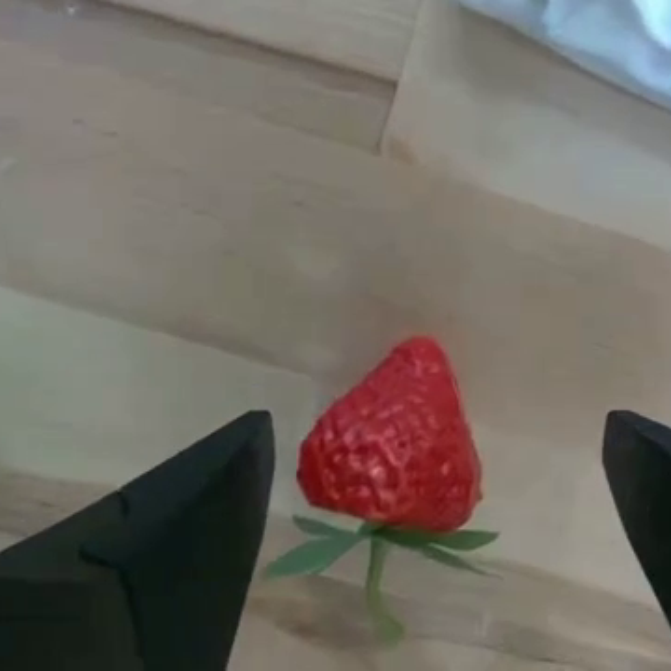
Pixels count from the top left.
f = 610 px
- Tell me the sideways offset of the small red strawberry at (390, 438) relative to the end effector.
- 1.2 centimetres left.
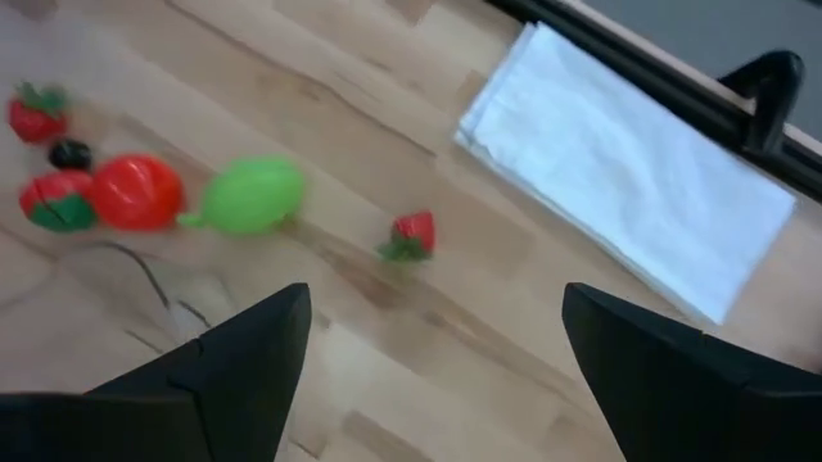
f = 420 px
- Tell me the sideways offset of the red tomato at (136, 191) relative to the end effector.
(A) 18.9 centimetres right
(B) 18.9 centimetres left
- B
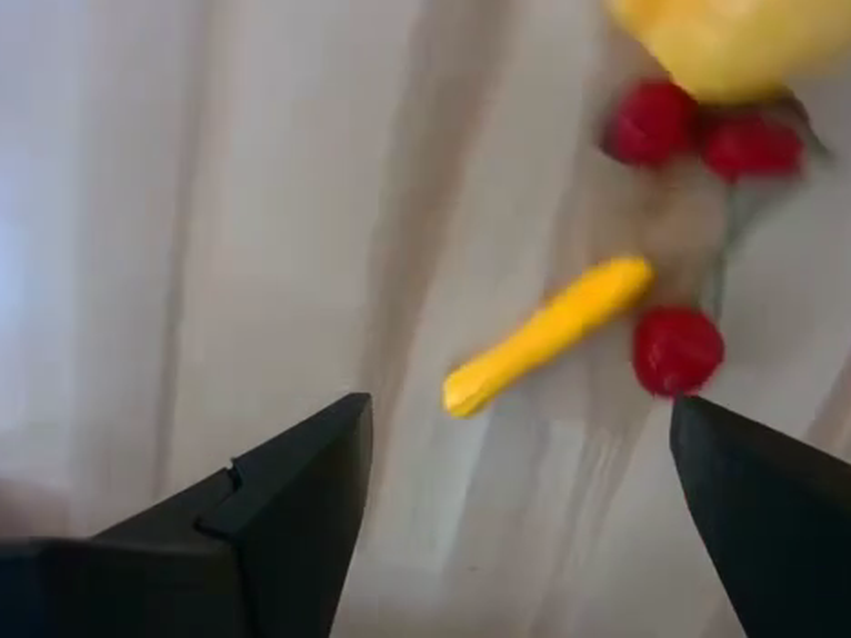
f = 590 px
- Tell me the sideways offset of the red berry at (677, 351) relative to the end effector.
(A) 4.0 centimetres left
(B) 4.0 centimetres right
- B
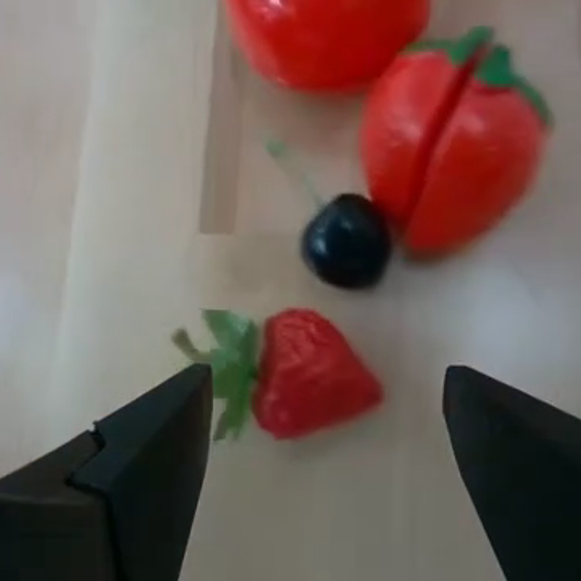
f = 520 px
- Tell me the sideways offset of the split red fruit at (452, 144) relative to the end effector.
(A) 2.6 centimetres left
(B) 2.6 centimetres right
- B
